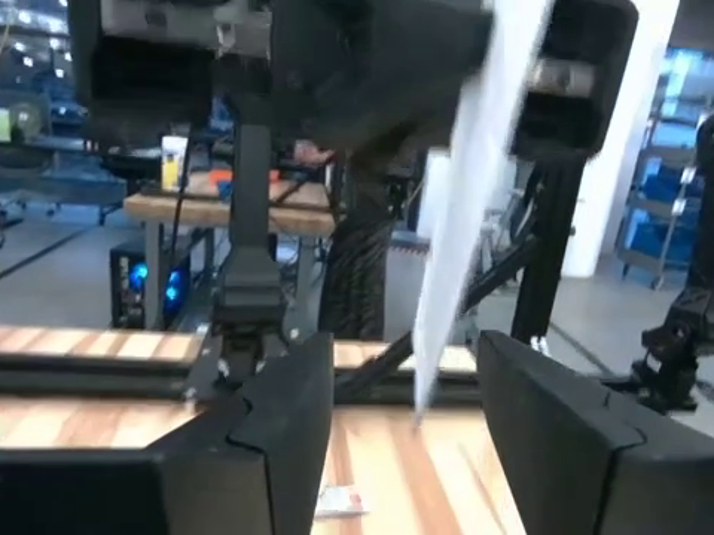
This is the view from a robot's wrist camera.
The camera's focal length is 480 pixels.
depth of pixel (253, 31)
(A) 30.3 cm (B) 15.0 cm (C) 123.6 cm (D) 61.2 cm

(B) 15.0 cm

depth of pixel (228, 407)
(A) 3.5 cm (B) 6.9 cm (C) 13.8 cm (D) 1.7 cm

(B) 6.9 cm

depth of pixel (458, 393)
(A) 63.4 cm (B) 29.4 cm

(A) 63.4 cm

